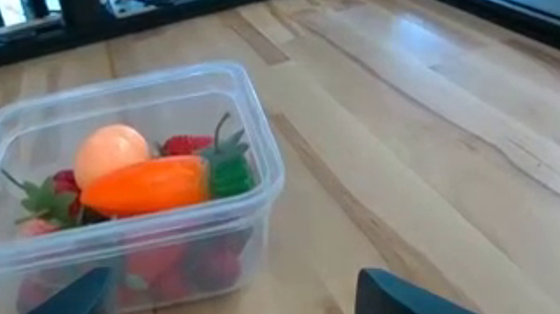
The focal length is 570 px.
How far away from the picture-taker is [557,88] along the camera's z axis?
441mm

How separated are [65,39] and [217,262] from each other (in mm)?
511

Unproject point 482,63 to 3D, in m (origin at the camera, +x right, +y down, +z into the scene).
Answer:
(0.161, -0.074, 0.493)

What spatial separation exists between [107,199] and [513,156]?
0.247 m

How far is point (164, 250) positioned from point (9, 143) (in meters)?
0.147

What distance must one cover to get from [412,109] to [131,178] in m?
0.238

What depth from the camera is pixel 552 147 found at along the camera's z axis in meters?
0.374

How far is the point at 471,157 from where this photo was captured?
37.4 centimetres

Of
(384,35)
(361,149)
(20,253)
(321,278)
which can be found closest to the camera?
(20,253)

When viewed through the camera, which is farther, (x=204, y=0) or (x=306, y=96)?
(x=204, y=0)

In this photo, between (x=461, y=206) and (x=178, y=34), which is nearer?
(x=461, y=206)

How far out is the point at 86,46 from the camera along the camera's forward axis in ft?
2.234

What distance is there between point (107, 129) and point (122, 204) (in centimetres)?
5.0

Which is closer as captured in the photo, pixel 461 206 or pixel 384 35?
pixel 461 206

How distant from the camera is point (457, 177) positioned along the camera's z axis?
357 mm

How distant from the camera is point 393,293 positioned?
0.310 feet

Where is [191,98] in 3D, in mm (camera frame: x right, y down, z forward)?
(-58, -38, 369)

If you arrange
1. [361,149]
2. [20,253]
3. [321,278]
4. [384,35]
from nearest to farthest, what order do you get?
[20,253] < [321,278] < [361,149] < [384,35]

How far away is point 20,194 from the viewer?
12.41 inches

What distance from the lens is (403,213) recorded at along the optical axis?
331 millimetres

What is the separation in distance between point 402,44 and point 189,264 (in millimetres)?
362

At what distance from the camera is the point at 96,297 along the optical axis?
86mm

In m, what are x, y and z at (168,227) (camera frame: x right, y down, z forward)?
(-0.047, 0.030, 0.233)
